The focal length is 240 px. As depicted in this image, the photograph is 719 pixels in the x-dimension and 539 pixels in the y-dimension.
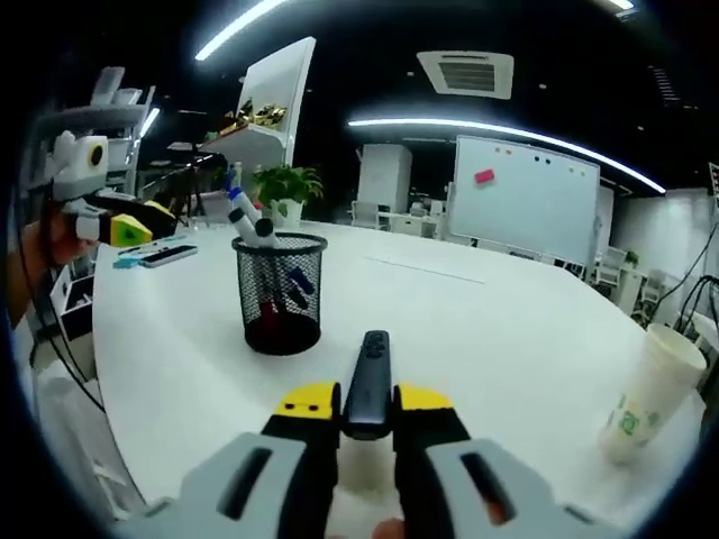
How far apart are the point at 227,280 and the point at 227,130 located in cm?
122.0

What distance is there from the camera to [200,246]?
560mm

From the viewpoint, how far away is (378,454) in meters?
0.108

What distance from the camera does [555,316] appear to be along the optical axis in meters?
0.321

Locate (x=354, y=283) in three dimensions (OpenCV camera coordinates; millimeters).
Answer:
(-27, 23, 405)

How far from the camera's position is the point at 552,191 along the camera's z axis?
943 mm

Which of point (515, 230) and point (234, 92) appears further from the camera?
point (234, 92)

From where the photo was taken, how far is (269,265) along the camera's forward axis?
168mm

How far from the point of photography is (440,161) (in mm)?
5445

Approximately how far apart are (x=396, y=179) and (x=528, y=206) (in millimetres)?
4903

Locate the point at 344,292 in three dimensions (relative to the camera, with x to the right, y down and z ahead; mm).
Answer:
(-39, 34, 360)

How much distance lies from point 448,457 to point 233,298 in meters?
0.322

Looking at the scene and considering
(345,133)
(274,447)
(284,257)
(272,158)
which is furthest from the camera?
(345,133)

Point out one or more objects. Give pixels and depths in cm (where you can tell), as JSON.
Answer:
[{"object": "paper cup", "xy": [646, 393]}, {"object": "pen holder", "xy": [281, 294], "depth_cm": 17.9}]

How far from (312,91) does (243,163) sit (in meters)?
2.495

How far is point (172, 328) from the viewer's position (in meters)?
0.187

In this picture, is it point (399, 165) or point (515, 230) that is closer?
point (515, 230)

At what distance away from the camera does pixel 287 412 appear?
7.0cm
